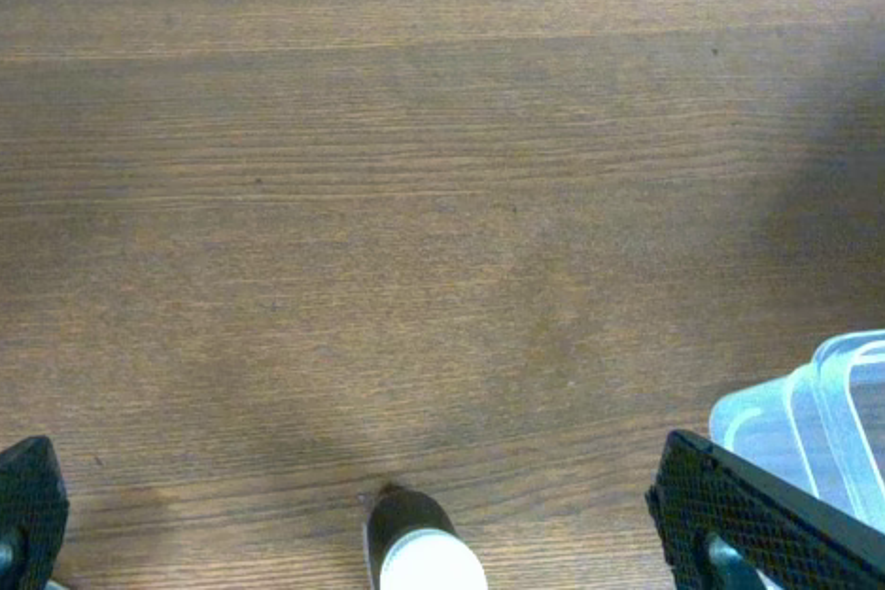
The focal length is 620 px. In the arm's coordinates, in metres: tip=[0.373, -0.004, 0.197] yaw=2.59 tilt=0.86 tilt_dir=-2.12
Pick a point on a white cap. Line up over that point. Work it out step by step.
White cap: at (416, 549)
Where the gripper would land: (357, 496)
Offset right in the image ≈ 0.017 m
Offset up in the image ≈ -0.016 m
Image right, in the arm's axes = (cos(yaw), sin(yaw)) = (cos(2.59), sin(2.59)) = (-0.852, 0.524)
Image up, in the arm's axes = (-sin(yaw), cos(yaw)) = (-0.524, -0.852)
Move = offset right × image right + offset up × image up = 0.017 × (-0.852, 0.524) + (-0.016) × (-0.524, -0.852) = (-0.006, 0.023) m
New position = tip + move = (0.373, -0.004) + (-0.006, 0.023) = (0.367, 0.019) m
Length of the move = √((-0.006)² + 0.023²) = 0.024 m
Lined up to begin with (within 0.02 m)? 0.024 ≥ 0.02, so no
